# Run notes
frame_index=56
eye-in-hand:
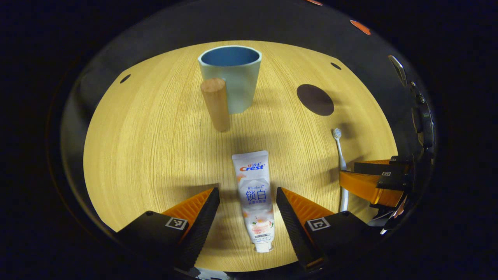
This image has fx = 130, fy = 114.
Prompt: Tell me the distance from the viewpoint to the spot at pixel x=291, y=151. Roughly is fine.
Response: Its depth is about 194 millimeters.

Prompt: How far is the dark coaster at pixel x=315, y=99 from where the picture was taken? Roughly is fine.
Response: Roughly 239 millimeters.

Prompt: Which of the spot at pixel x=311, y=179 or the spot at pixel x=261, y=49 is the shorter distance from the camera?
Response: The spot at pixel x=311, y=179 sits closer.

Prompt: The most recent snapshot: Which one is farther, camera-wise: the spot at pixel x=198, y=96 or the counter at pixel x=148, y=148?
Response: The spot at pixel x=198, y=96 is farther.

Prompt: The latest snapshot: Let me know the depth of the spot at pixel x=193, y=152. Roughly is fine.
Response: It's about 184 millimeters away.

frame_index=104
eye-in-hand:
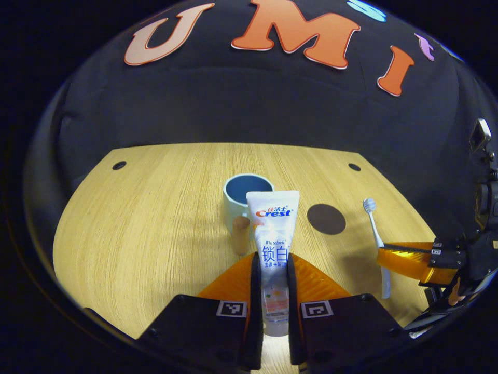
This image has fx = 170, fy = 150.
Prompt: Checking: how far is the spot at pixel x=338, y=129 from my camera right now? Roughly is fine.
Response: Roughly 540 millimeters from the viewpoint.

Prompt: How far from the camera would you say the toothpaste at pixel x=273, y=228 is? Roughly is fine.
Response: It's about 128 millimeters away.

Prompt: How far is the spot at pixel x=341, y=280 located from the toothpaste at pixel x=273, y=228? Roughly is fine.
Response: The distance is about 232 millimeters.

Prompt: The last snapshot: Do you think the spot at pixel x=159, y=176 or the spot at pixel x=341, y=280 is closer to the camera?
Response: The spot at pixel x=341, y=280 is the nearer one.

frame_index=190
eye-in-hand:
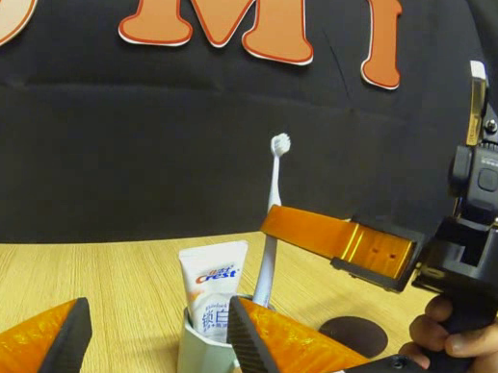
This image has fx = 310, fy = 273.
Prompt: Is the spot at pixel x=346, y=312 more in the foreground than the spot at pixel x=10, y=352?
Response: nope

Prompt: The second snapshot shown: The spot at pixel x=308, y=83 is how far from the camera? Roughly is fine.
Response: Close to 403 millimeters.

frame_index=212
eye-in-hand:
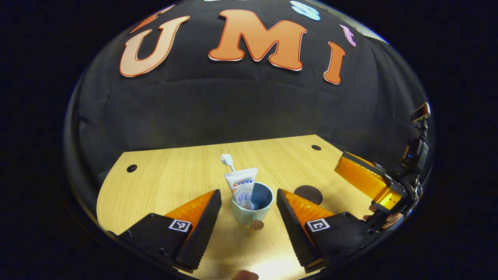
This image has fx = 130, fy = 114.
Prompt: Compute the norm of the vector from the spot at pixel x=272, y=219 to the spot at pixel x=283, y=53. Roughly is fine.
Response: ~625 millimeters

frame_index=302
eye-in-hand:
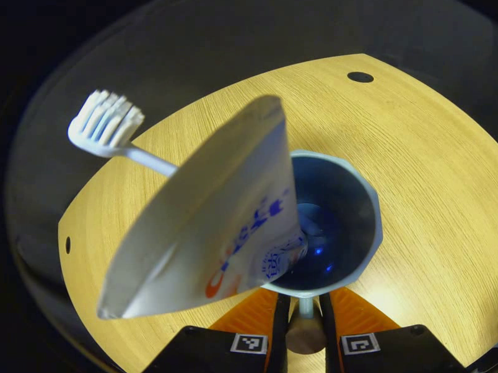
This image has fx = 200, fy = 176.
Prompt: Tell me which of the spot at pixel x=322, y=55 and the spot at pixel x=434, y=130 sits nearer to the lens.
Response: The spot at pixel x=434, y=130 is closer to the camera.

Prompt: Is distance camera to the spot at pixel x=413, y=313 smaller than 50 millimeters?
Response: nope

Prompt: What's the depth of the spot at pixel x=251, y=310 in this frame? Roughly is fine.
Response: 89 millimeters from the camera.

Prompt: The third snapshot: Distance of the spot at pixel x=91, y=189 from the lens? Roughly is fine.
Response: 481 millimeters, roughly.

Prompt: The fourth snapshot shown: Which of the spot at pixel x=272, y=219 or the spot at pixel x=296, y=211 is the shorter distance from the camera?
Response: The spot at pixel x=296, y=211 is nearer the lens.

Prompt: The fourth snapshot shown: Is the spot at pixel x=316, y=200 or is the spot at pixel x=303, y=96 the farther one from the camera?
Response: The spot at pixel x=303, y=96 sits farther back.

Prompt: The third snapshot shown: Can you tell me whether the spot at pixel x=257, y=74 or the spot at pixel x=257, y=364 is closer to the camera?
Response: The spot at pixel x=257, y=364 is nearer the lens.

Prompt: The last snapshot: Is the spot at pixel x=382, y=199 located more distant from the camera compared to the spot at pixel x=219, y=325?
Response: yep

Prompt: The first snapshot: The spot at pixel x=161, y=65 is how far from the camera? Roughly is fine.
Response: Maybe 284 millimeters.

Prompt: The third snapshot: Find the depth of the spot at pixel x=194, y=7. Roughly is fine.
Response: About 443 millimeters from the camera.

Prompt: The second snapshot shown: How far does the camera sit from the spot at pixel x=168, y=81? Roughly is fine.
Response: 376 millimeters, roughly.

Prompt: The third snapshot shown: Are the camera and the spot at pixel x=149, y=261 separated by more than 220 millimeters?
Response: yep

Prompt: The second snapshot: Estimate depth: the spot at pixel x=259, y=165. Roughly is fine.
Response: Its depth is about 492 millimeters.

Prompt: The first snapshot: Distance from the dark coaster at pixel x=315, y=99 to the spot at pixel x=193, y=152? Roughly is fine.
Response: It's about 280 millimeters.

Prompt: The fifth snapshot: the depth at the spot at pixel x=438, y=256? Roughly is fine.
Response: 127 millimeters, roughly.

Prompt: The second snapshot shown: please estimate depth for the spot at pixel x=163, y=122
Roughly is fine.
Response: Somewhere near 494 millimeters.

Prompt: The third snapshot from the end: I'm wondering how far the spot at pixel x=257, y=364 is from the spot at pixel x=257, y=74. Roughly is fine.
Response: Looks like 541 millimeters.

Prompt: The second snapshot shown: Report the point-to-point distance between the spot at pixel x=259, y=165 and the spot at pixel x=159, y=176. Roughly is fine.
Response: About 300 millimeters.

